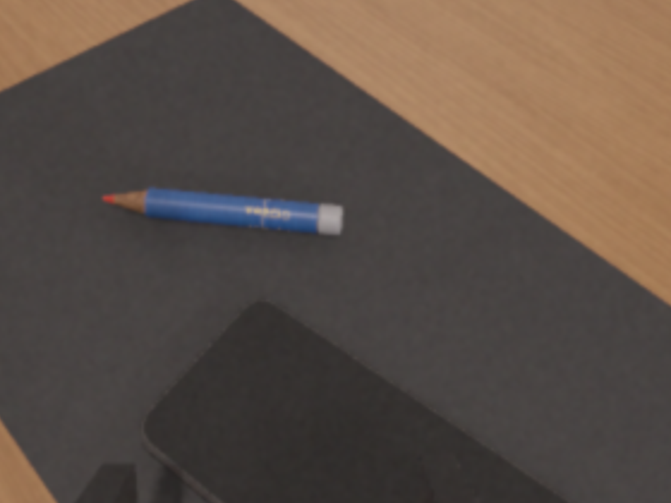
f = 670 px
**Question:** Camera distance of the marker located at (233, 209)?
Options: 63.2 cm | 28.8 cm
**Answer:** 28.8 cm

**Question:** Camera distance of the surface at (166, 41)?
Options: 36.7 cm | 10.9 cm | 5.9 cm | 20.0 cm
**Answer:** 36.7 cm

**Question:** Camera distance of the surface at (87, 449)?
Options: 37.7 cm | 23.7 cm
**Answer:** 23.7 cm

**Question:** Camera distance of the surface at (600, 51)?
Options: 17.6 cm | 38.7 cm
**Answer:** 38.7 cm

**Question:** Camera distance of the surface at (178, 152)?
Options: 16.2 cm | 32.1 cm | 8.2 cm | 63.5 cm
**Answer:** 32.1 cm

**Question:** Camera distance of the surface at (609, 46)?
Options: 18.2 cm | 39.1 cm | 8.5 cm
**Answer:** 39.1 cm

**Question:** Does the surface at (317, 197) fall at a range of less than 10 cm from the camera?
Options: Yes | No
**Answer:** No

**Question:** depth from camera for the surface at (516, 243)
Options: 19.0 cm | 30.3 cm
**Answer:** 30.3 cm

